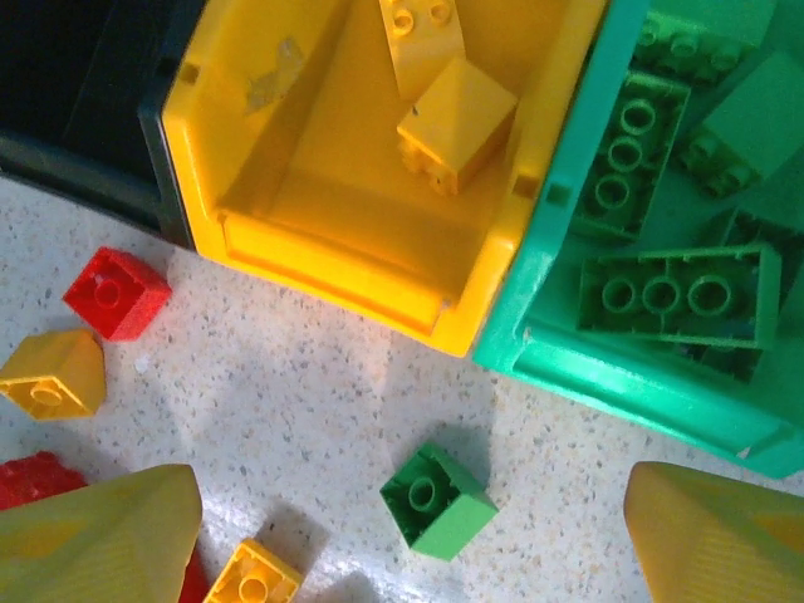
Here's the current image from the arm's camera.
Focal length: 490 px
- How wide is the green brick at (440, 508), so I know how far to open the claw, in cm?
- roughly 4.1 cm
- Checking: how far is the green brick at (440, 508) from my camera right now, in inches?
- roughly 7.8 in
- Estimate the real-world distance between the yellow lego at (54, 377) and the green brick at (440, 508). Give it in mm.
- roughly 176 mm
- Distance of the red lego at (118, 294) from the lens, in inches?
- roughly 8.7 in
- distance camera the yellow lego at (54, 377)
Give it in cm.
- roughly 21.4 cm
